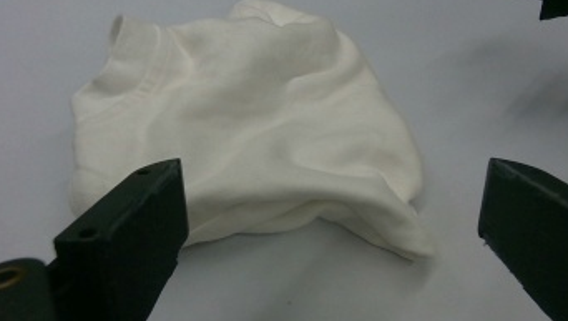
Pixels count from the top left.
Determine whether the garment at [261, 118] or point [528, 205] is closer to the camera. It's point [528, 205].
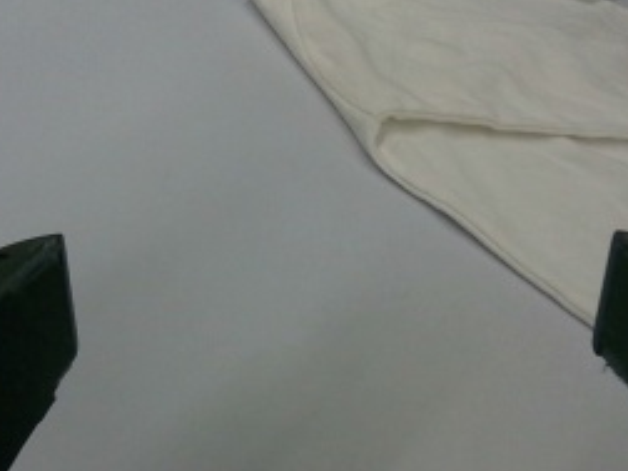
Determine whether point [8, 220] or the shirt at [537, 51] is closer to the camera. It's point [8, 220].
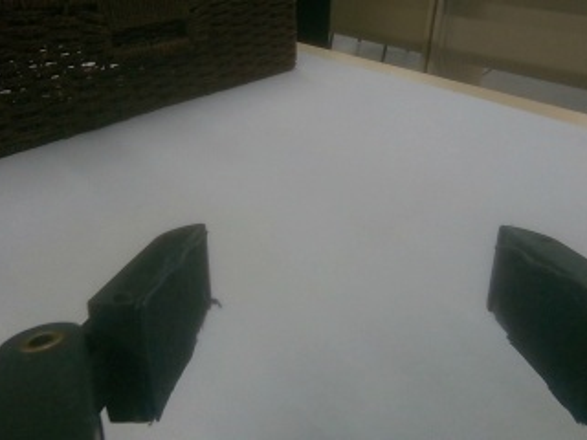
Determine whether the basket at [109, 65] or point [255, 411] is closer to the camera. It's point [255, 411].
